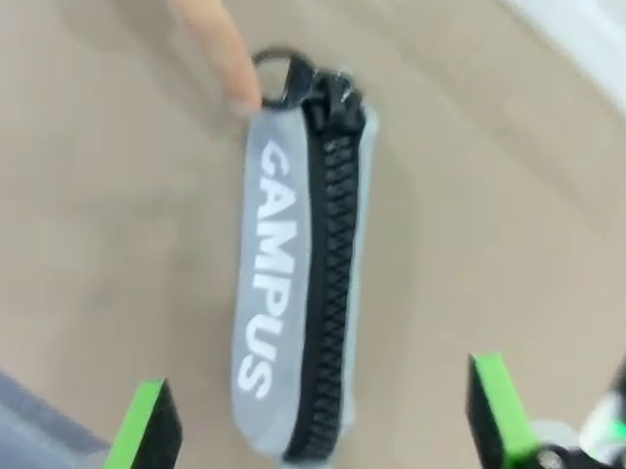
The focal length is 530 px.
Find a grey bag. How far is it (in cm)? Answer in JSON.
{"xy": [312, 137], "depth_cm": 25.4}
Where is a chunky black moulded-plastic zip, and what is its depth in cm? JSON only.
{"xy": [328, 97], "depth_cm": 25.9}
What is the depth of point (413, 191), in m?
0.349
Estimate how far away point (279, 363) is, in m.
0.275
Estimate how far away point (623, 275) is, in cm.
37.4
